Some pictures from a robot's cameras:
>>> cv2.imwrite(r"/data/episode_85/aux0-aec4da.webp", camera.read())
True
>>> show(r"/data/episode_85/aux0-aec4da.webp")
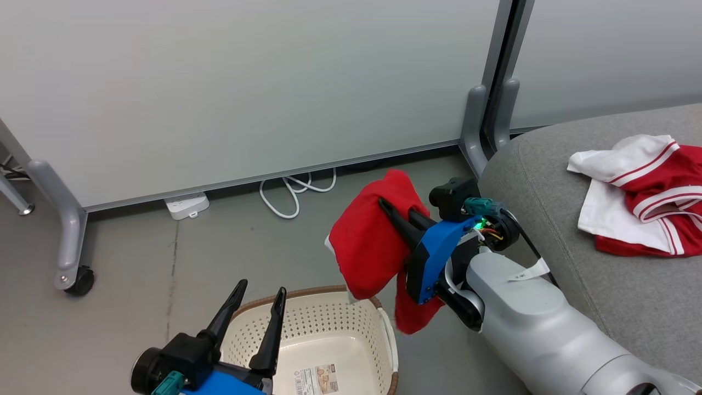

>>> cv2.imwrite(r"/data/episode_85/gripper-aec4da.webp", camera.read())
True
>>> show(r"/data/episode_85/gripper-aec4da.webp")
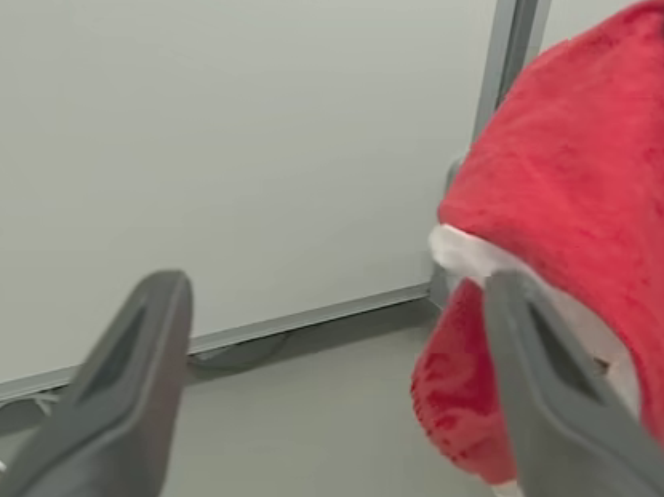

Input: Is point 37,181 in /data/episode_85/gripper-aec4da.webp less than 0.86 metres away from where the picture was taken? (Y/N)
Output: Y
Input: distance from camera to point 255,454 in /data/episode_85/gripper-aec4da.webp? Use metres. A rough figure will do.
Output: Its depth is about 0.80 metres.
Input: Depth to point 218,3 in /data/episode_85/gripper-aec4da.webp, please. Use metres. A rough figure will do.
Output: It's roughly 0.66 metres from the lens.
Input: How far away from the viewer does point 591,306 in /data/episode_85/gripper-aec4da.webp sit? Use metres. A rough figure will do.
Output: It's roughly 0.16 metres from the lens.
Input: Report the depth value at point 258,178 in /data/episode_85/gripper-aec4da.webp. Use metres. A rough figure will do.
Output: Point 258,178 in /data/episode_85/gripper-aec4da.webp sits about 0.76 metres away.
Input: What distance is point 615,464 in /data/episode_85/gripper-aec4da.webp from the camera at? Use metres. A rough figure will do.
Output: Estimated at 0.07 metres.
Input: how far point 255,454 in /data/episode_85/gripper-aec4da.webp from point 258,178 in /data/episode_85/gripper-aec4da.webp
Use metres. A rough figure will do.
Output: Roughly 0.28 metres.
